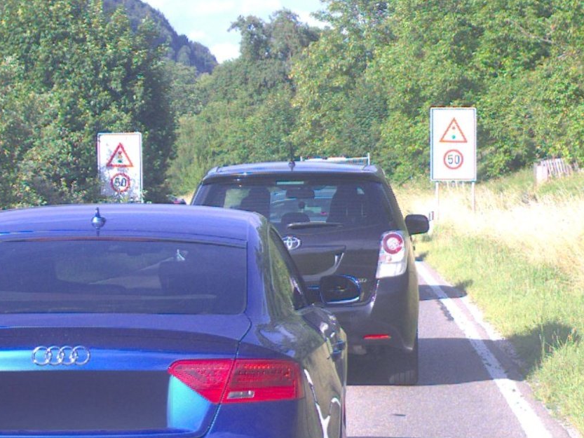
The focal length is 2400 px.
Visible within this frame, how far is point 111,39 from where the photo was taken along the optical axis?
7481 centimetres

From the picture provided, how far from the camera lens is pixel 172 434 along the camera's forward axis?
25.5 feet

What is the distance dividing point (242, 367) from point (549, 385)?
9.94m

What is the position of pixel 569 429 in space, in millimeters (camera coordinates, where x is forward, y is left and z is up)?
(14334, -1660, -1257)

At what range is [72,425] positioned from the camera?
789cm

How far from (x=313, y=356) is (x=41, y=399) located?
951 mm

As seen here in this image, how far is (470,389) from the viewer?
17.1 meters

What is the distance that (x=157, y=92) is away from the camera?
75.3m

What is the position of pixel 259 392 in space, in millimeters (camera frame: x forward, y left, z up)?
(7893, 107, -567)

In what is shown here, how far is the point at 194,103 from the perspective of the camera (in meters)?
76.7

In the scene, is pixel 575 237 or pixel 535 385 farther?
pixel 575 237

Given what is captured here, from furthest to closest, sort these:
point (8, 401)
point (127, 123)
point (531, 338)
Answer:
point (127, 123) → point (531, 338) → point (8, 401)

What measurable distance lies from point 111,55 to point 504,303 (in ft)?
159

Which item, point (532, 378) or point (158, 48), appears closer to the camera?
point (532, 378)

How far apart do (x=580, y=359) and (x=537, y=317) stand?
6479mm

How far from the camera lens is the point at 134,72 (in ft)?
244

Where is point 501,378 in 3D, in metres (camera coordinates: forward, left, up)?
(17.98, -1.57, -1.18)

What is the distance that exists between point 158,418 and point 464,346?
13.2m

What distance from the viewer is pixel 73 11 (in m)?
75.1

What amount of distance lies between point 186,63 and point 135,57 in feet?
7.02

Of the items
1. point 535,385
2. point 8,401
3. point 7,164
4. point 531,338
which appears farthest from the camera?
point 7,164

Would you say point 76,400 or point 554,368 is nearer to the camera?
point 76,400

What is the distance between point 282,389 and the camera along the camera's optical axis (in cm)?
792
